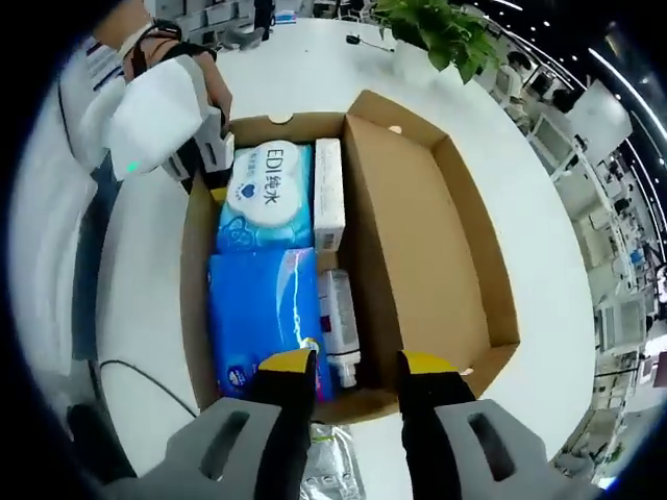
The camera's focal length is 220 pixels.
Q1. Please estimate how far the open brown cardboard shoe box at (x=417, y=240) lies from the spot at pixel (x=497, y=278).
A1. 11.6 centimeters

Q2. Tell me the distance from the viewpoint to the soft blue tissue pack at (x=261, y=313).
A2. 15.8 centimeters

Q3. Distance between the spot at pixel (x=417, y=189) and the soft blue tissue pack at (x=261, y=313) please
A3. 19.7 centimeters

